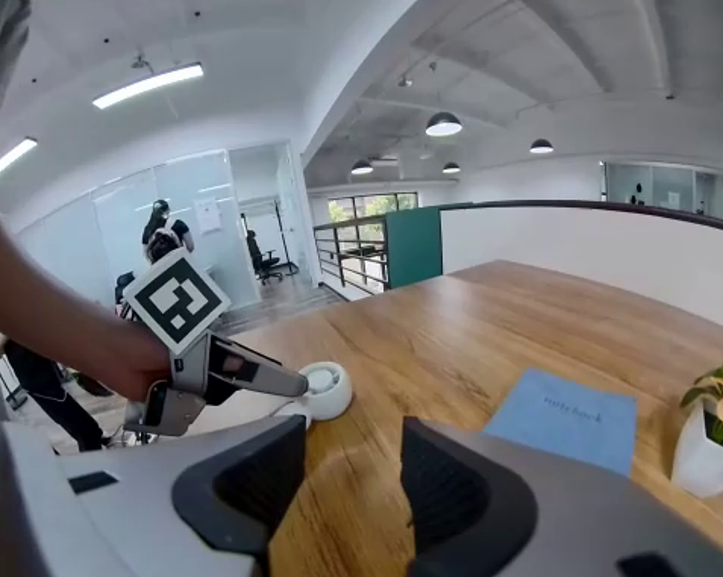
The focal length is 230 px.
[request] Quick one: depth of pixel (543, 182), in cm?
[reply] About 454.4 cm from the camera.
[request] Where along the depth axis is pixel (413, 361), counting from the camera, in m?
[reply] Pixel (413, 361) sits about 0.336 m away.
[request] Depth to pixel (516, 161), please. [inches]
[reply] Around 196.9 in.
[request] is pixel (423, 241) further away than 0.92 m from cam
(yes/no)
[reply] yes
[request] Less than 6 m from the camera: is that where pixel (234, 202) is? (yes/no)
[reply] yes
